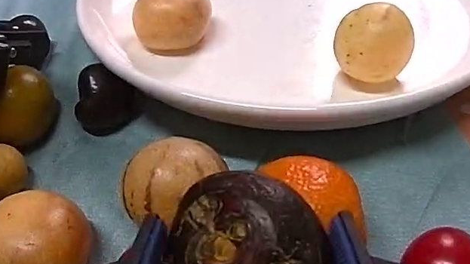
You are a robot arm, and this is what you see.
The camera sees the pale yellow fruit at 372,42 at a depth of eight inches.
